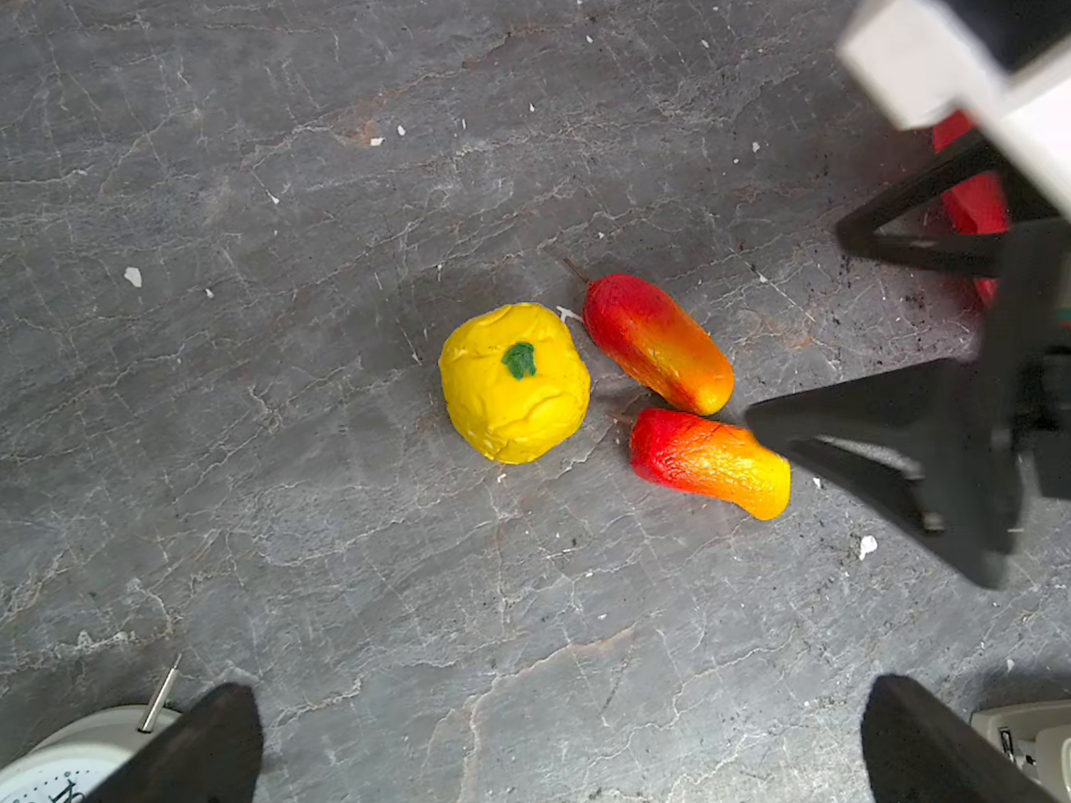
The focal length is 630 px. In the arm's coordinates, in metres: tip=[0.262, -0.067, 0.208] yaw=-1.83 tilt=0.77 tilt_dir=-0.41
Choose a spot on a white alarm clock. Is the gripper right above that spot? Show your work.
White alarm clock: pixel (45, 782)
Going straight down, the gripper lands at: (494, 627)
Gap right in the image: about -0.150 m
Gap up in the image: about -0.040 m
Image right, in the arm's axes = (cos(yaw), sin(yaw)) = (cos(-1.83), sin(-1.83)) = (-0.256, -0.967)
Image up, in the arm's axes = (-sin(yaw), cos(yaw)) = (0.967, -0.256)
Move = gap right * image right + gap up * image up = -0.150 * (-0.256, -0.967) + (-0.040) * (0.967, -0.256) = (0.000, 0.155) m
Goal = tip + move = (0.262, -0.067) + (0.000, 0.155) = (0.262, 0.088) m
Distance to move = sqrt(0.000^2 + 0.155^2) = 0.155 m
Lined up (within 0.02 m)? 0.155 >= 0.02, so no
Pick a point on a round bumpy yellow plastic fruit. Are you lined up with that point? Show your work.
Round bumpy yellow plastic fruit: pixel (513, 370)
Going straight down, the gripper lands at: (494, 627)
Gap right in the image: about 0.002 m
Gap up in the image: about 0.094 m
Image right, in the arm's axes = (cos(yaw), sin(yaw)) = (cos(-1.83), sin(-1.83)) = (-0.256, -0.967)
Image up, in the arm's axes = (-sin(yaw), cos(yaw)) = (0.967, -0.256)
Move = gap right * image right + gap up * image up = 0.002 * (-0.256, -0.967) + 0.094 * (0.967, -0.256) = (0.090, -0.026) m
Goal = tip + move = (0.262, -0.067) + (0.090, -0.026) = (0.352, -0.093) m
Distance to move = sqrt(0.090^2 + (-0.026)^2) = 0.094 m
Lined up (within 0.02 m)? 0.094 >= 0.02, so no
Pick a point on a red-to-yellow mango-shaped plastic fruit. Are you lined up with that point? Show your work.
Red-to-yellow mango-shaped plastic fruit: pixel (700, 455)
Going straight down, the gripper lands at: (494, 627)
Gap right in the image: about 0.090 m
Gap up in the image: about 0.069 m
Image right, in the arm's axes = (cos(yaw), sin(yaw)) = (cos(-1.83), sin(-1.83)) = (-0.256, -0.967)
Image up, in the arm's axes = (-sin(yaw), cos(yaw)) = (0.967, -0.256)
Move = gap right * image right + gap up * image up = 0.090 * (-0.256, -0.967) + 0.069 * (0.967, -0.256) = (0.044, -0.105) m
Goal = tip + move = (0.262, -0.067) + (0.044, -0.105) = (0.306, -0.172) m
Distance to move = sqrt(0.044^2 + (-0.105)^2) = 0.114 m
Lined up (within 0.02 m)? 0.114 >= 0.02, so no
